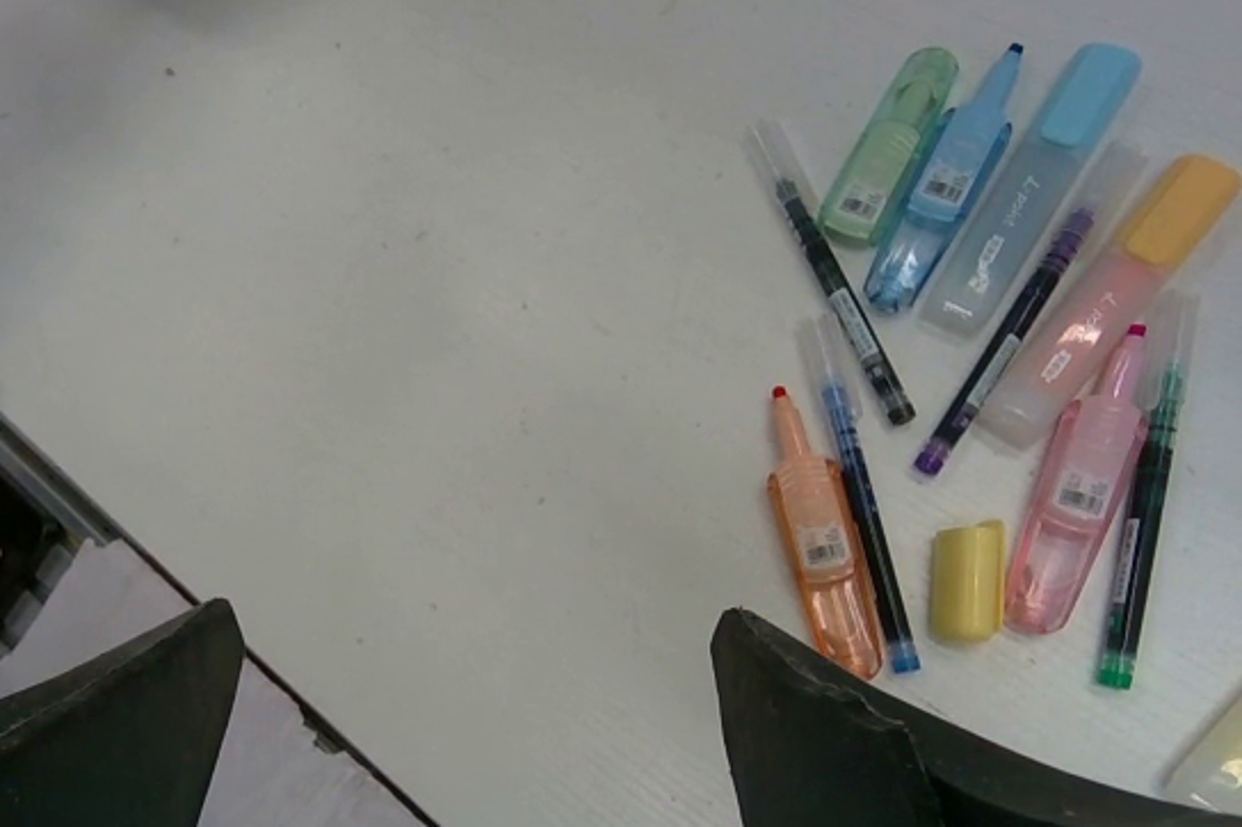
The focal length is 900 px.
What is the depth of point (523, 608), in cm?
37.6
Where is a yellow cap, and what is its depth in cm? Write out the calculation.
Pixel: (971, 551)
Opposite edges: (966, 528), (966, 640)
Size in the image = 640 - 528 = 112 px
Real size ≈ 3.9 cm
Depth = focal length × real size / size in the image = 900 × 3.9 / 112 = 31.3 cm
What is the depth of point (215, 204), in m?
0.468
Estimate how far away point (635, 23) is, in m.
0.408
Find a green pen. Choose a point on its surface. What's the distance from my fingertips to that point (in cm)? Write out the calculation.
Where the fingertips would meet: at (474, 631), depth ≈ 14.9 cm
Green pen: at (873, 177), depth ≈ 34.8 cm
Forward = object depth - fingertip depth = 34.8 - 14.9 = 19.9 cm
Right of the fingertips ≈ 14.8 cm
Down from the fingertips ≈ -15.6 cm
Distance = √(forward² + right² + down²) = √(19.9² + 14.8² + (-15.6)²) = 29.3 cm
